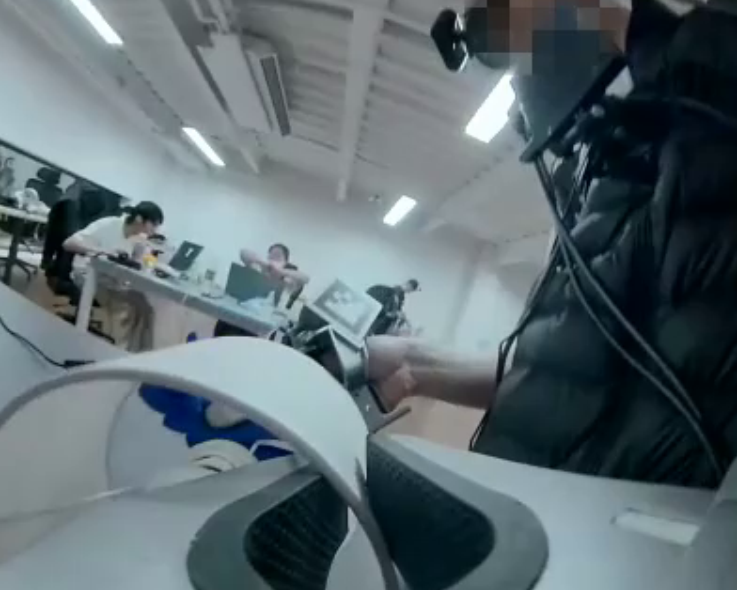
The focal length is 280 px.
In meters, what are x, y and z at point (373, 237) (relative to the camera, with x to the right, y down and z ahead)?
(0.087, -0.990, 4.846)

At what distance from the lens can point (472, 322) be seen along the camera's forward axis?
5.14m

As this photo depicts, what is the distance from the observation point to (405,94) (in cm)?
236.3

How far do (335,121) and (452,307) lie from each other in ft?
11.81

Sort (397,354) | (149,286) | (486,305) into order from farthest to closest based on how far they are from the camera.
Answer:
(486,305), (149,286), (397,354)

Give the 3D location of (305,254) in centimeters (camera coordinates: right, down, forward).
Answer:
(-104.1, -67.5, 461.1)

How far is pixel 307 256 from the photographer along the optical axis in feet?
15.15

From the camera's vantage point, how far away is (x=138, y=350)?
5.132 ft

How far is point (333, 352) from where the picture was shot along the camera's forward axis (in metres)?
0.24

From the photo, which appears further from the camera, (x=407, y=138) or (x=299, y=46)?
(x=407, y=138)

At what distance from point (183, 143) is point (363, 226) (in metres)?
3.29

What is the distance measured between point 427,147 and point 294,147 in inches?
80.68

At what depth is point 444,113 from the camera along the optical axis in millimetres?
2458

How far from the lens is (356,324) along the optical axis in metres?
0.27

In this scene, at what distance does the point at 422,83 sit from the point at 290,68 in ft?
4.37

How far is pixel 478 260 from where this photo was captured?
16.991ft

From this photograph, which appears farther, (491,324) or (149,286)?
(491,324)

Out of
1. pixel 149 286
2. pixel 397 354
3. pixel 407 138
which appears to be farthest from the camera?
pixel 407 138

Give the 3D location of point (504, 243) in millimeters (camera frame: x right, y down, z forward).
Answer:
(2485, -937, 4921)

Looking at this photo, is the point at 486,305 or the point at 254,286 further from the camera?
the point at 486,305

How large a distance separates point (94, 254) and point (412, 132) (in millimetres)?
3108

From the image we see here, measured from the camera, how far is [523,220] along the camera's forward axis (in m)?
3.88

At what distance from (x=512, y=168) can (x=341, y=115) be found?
1.99 m
